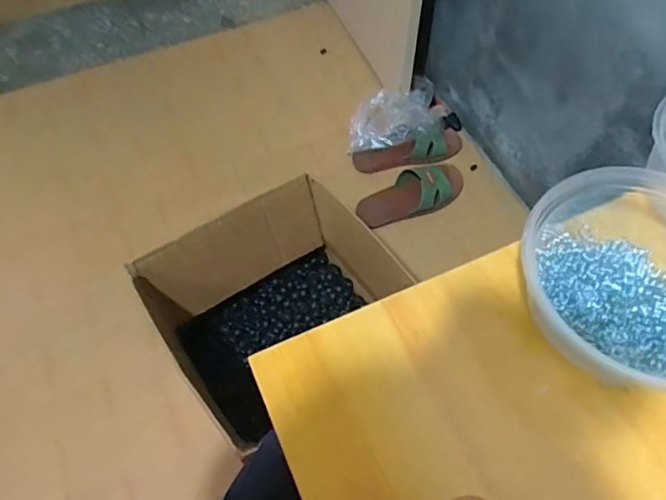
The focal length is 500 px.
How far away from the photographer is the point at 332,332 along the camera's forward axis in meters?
0.32

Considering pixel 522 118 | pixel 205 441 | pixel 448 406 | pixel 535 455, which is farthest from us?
pixel 522 118

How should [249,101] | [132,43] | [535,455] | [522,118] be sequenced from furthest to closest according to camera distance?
[132,43], [249,101], [522,118], [535,455]

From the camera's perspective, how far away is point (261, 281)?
792 mm

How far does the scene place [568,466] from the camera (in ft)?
0.89

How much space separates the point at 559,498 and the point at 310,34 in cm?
113.4

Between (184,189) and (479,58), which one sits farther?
(184,189)

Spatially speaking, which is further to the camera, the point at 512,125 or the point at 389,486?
the point at 512,125

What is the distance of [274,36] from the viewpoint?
1.15 meters

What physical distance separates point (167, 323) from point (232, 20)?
868 millimetres

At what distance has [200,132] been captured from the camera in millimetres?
1092

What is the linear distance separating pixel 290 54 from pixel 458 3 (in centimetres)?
40.5

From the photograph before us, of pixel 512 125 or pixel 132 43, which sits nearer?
pixel 512 125

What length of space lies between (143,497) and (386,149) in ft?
2.41

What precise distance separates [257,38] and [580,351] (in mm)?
1049

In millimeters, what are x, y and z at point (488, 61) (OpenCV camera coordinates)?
(288, -348, 921)

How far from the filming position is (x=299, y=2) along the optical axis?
131.4cm

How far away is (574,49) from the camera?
717 millimetres

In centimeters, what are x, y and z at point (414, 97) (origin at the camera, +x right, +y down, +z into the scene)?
(17.5, -32.6, 106.6)

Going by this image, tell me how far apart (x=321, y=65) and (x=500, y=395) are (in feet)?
3.43

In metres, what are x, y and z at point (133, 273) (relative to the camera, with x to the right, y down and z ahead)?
(-0.259, 0.030, 0.647)

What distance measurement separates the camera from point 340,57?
3.966ft

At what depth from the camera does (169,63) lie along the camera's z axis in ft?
3.41
